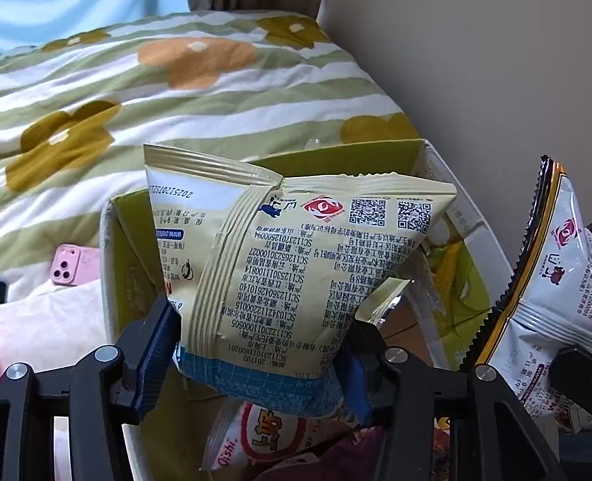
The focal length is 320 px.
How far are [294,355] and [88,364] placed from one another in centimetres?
5.7

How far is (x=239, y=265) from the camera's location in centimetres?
8.9

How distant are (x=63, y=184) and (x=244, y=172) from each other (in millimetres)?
576

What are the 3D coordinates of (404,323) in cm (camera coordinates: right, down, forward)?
(11.4, 8.7, 31.2)

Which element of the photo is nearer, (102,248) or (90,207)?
(102,248)

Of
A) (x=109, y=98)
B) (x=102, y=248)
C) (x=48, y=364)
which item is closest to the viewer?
(x=102, y=248)

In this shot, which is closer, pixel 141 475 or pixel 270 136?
pixel 141 475

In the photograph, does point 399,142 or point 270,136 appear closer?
point 399,142

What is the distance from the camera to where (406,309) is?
31.6 centimetres

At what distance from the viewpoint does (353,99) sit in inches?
30.70

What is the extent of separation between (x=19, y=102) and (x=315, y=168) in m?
0.844

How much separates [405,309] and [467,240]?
109 mm

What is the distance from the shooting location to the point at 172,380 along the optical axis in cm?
21.9

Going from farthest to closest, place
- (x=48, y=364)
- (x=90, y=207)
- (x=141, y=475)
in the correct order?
(x=90, y=207) → (x=48, y=364) → (x=141, y=475)

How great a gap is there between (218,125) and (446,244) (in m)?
0.573

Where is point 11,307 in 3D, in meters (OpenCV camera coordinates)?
(-0.305, 0.085, 0.240)

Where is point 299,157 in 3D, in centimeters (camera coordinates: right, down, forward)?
(0.3, -6.0, 22.5)

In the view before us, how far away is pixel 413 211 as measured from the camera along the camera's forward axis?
92 mm

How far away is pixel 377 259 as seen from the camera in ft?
0.288

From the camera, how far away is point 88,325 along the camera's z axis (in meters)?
0.255

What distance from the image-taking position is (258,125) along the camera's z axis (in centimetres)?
68.6

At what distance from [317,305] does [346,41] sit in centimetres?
124.3

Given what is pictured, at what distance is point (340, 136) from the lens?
0.709 m
